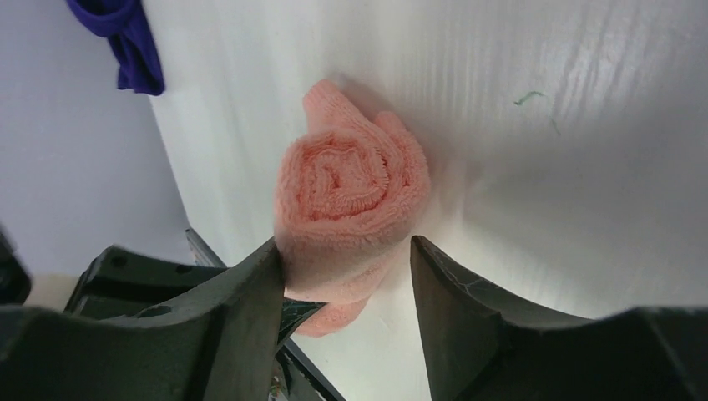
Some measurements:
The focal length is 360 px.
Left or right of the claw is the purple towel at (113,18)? left
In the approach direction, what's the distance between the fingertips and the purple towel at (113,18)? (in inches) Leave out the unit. 13.3
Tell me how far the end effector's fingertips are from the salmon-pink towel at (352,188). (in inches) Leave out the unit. 1.0
